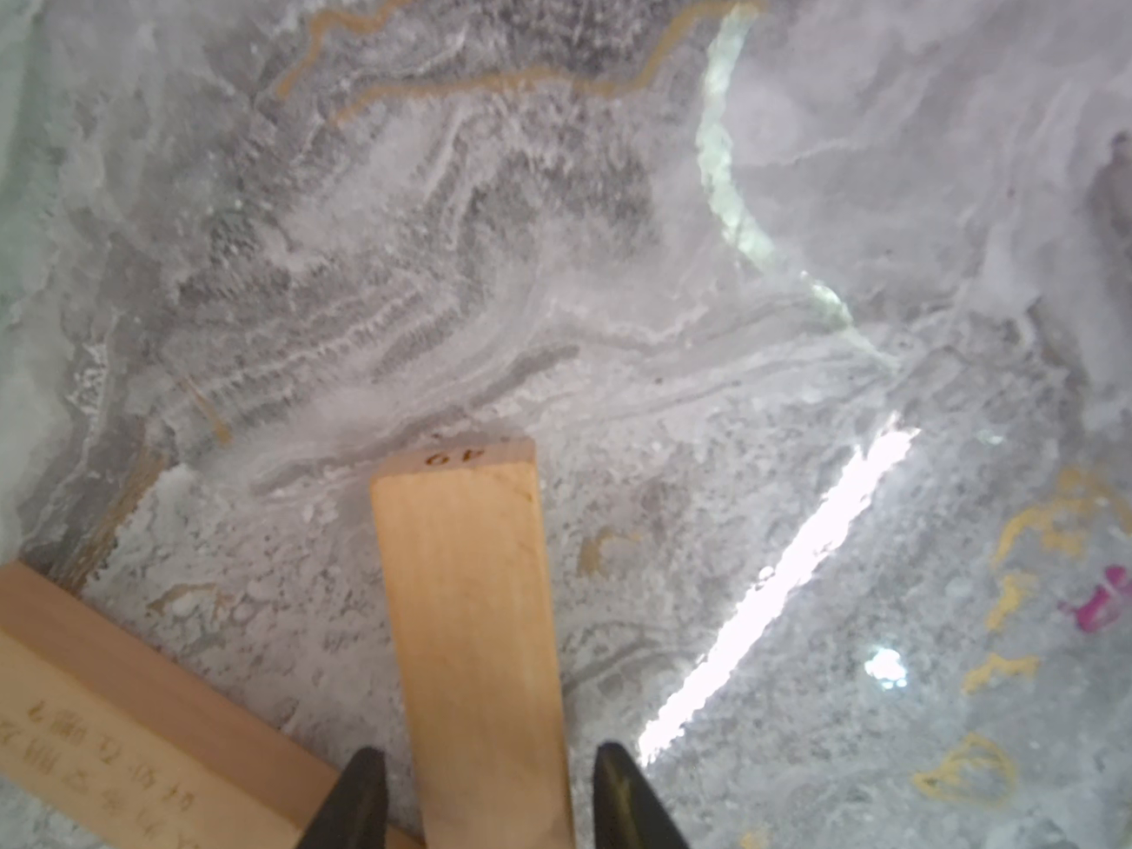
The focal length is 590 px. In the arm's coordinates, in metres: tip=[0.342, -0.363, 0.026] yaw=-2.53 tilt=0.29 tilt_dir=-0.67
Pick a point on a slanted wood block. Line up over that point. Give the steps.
Slanted wood block: at (467, 651)
Where the gripper would land: (490, 771)
Error right in the picture: about -0.003 m
Error up in the picture: about 0.022 m
Picture right, in the arm's axes = (cos(yaw), sin(yaw)) = (cos(-2.53), sin(-2.53)) = (-0.819, -0.574)
Picture up, in the arm's axes = (-sin(yaw), cos(yaw)) = (0.574, -0.819)
Move = error right * picture right + error up * picture up = -0.003 * (-0.819, -0.574) + 0.022 * (0.574, -0.819) = (0.015, -0.016) m
New position = tip + move = (0.342, -0.363) + (0.015, -0.016) = (0.357, -0.379) m
Distance to move = sqrt(0.015^2 + (-0.016)^2) = 0.022 m
Lined up to begin with (within 0.02 m)? 0.022 >= 0.02, so no
